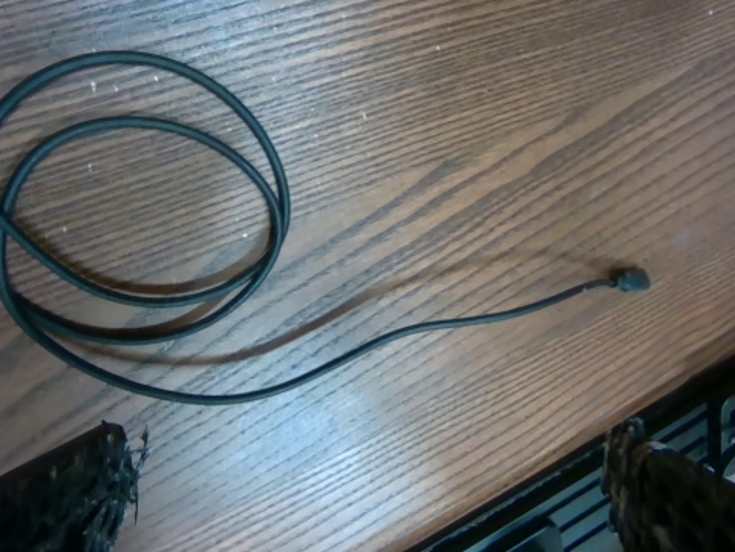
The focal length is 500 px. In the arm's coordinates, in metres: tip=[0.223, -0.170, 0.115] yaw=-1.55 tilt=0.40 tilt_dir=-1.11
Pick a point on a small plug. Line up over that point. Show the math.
Small plug: pixel (631, 281)
Where the gripper would land: (268, 277)
Error right in the picture ≈ 0.201 m
Error up in the picture ≈ -0.021 m
Picture right, in the arm's axes = (cos(yaw), sin(yaw)) = (cos(-1.55), sin(-1.55)) = (0.021, -1.000)
Picture up, in the arm's axes = (-sin(yaw), cos(yaw)) = (1.000, 0.021)
Move = error right × picture right + error up × picture up = 0.201 × (0.021, -1.000) + (-0.021) × (1.000, 0.021) = (-0.017, -0.201) m
Goal = tip + move = (0.223, -0.170) + (-0.017, -0.201) = (0.206, -0.371) m
Length of the move = √((-0.017)² + (-0.201)²) = 0.202 m
Already lined up (within 0.02 m)? 0.202 ≥ 0.02, so no
